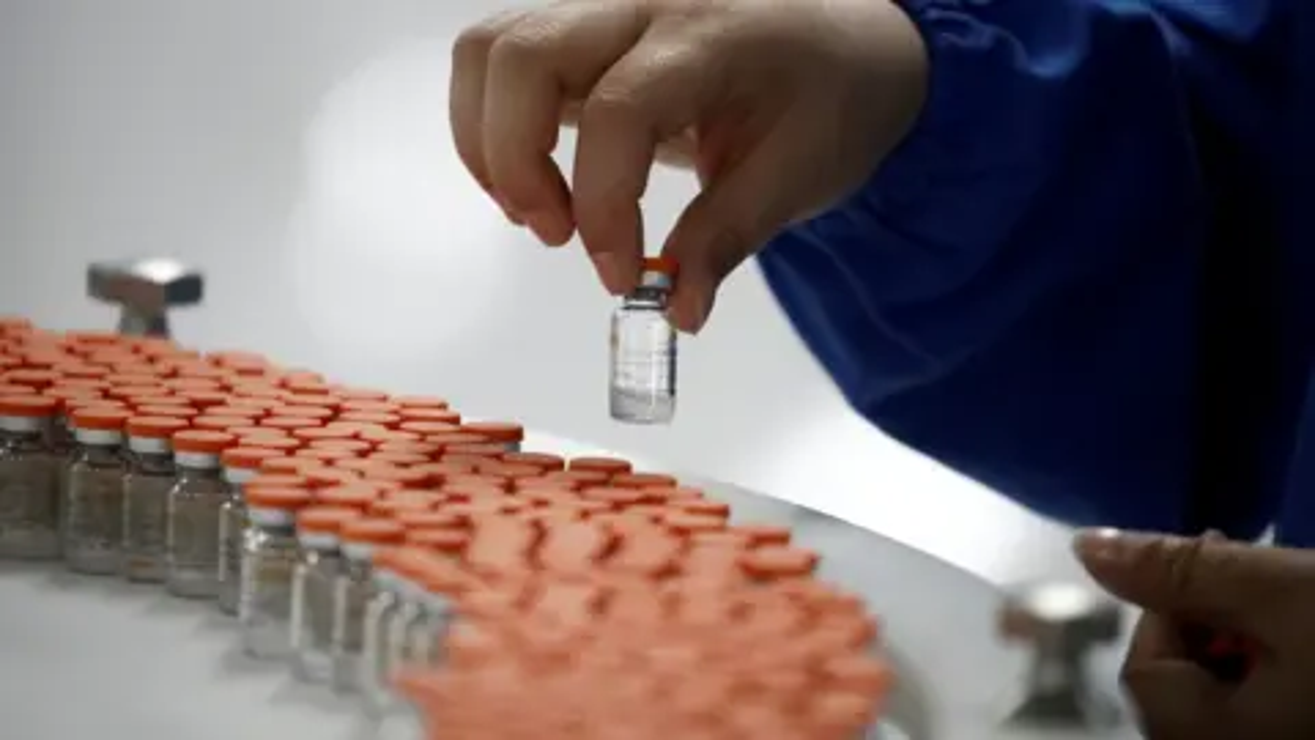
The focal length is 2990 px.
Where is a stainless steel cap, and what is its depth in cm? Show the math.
Location: (1058, 615)
Edges: (1001, 612), (1121, 618)
Size in the image = √((1121 − 1001)² + (618 − 612)²) = 120 px
Physical size ≈ 2.3 cm
Depth = focal length × physical size / size in the image = 2990 × 2.3 / 120 = 57.3 cm
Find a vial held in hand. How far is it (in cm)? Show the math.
Location: (645, 349)
Edges: (639, 423), (653, 259)
Size in the image = √((653 − 639)² + (423 − 259)²) = 165 px
Physical size ≈ 4.1 cm
Depth = focal length × physical size / size in the image = 2990 × 4.1 / 165 = 74.3 cm
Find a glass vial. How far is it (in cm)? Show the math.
Location: (316, 590)
Edges: (308, 681), (324, 508)
Size in the image = √((324 − 308)² + (681 − 508)²) = 174 px
Physical size ≈ 3.5 cm
Depth = focal length × physical size / size in the image = 2990 × 3.5 / 174 = 60.1 cm
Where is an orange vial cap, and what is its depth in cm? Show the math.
Location: (779, 563)
Edges: (741, 563), (817, 560)
Size in the image = √((817 − 741)² + (563 − 560)²) = 76 px
Physical size ≈ 1.5 cm
Depth = focal length × physical size / size in the image = 2990 × 1.5 / 76 = 59.0 cm
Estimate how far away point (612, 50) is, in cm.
63.6
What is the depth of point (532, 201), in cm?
64.1
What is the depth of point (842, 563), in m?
0.63
